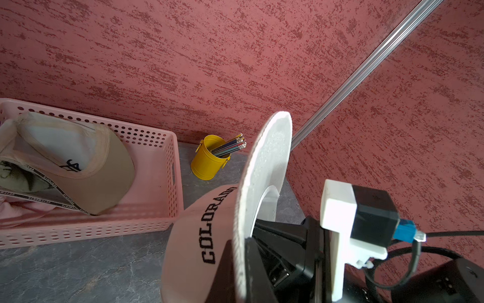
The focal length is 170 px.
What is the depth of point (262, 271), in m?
0.070
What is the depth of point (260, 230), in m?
0.183
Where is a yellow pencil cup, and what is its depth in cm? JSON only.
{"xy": [207, 164], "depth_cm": 52.9}
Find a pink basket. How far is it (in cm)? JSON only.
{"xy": [150, 206], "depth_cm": 43.1}
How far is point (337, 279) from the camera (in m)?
0.142
